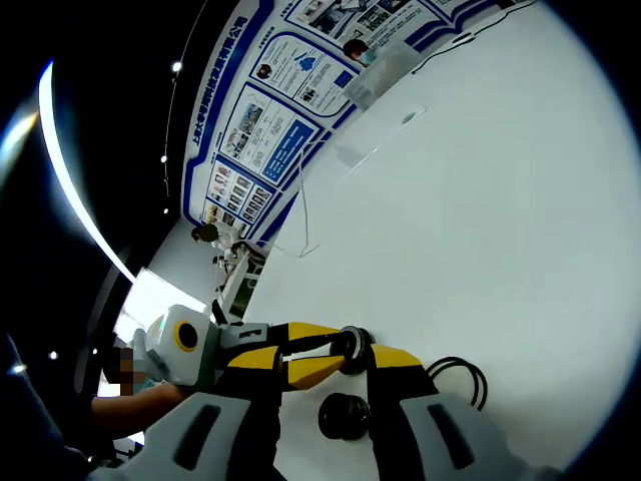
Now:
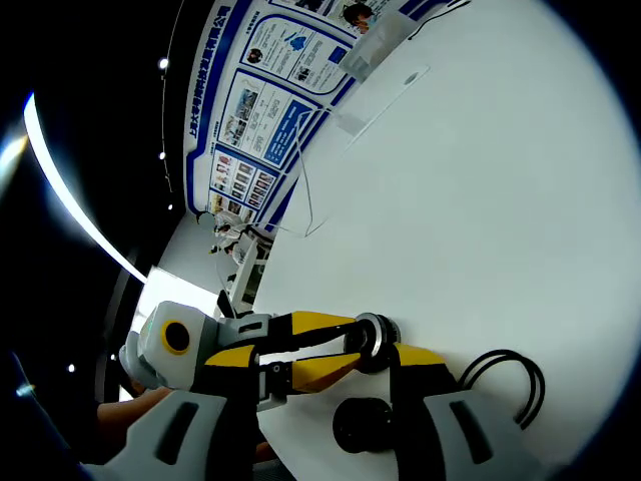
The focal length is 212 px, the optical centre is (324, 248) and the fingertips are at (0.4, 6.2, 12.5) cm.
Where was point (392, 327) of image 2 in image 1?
[370, 338]
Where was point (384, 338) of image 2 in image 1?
[362, 346]
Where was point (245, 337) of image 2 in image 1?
[246, 341]
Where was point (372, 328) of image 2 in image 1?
[353, 338]
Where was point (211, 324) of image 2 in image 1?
[214, 328]
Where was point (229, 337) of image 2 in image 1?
[230, 341]
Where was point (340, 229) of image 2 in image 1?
[333, 255]
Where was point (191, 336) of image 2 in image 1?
[199, 337]
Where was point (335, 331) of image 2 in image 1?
[323, 339]
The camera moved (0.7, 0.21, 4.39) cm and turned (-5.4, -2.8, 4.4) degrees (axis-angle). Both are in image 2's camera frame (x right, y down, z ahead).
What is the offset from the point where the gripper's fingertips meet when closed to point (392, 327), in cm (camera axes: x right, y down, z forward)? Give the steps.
Match in image 1: (370, 338)
Lens distortion: too large to triangulate
Depth ≈ 13.2 cm
Right of the camera ≈ 4.6 cm
Down from the camera ≈ 5.4 cm
Offset = (right, down, depth) - fingertips = (4.6, 5.4, 13.2) - (0.4, 6.2, 12.5) = (4.2, -0.8, 0.7) cm
Between the fingers? maybe
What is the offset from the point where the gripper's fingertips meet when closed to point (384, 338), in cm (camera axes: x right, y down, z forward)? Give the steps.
Match in image 1: (362, 346)
Lens distortion: too large to triangulate
Depth ≈ 12.3 cm
Right of the camera ≈ 3.8 cm
Down from the camera ≈ 5.7 cm
Offset = (right, down, depth) - fingertips = (3.8, 5.7, 12.3) - (0.4, 6.2, 12.5) = (3.4, -0.5, -0.2) cm
Between the fingers? maybe
